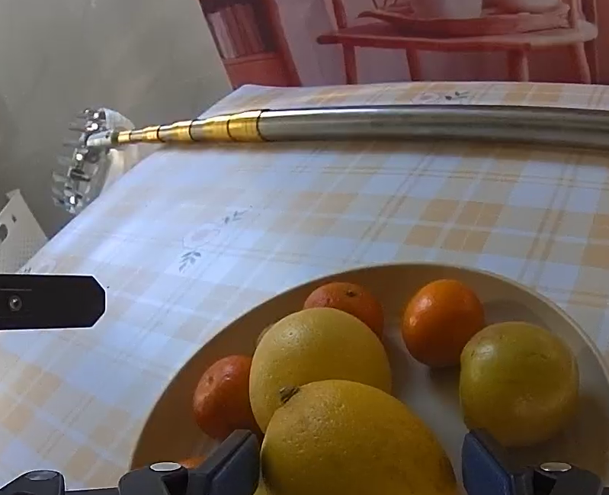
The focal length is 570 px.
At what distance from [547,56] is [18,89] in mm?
1214

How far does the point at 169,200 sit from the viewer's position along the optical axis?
1.617ft

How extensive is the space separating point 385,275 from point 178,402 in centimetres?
11.5

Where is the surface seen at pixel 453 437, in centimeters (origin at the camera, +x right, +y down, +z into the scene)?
(5.8, 7.4, 21.0)

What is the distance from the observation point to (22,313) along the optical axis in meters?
0.177

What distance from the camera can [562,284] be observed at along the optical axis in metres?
0.264

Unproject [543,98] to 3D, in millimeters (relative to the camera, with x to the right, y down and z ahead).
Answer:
(197, -130, 440)

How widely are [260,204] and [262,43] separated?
2.281ft

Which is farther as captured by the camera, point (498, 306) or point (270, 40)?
point (270, 40)

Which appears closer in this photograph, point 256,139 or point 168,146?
point 256,139

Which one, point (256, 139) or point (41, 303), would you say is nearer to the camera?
point (41, 303)

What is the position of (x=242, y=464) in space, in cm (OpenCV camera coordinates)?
(-1.4, 4.5, 11.4)

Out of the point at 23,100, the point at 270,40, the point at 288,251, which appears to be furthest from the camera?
the point at 23,100

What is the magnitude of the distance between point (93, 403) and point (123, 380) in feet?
0.076

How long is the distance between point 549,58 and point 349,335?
711mm

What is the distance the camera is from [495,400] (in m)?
0.175

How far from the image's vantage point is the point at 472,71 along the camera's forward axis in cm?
82.2

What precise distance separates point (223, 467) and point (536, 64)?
793 millimetres

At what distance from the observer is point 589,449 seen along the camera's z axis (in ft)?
0.551

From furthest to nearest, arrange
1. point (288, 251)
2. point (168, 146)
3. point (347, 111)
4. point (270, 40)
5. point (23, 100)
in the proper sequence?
point (23, 100) > point (270, 40) > point (168, 146) > point (347, 111) > point (288, 251)

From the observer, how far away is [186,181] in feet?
1.699

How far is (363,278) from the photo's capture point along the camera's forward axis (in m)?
0.277

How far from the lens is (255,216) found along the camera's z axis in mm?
418
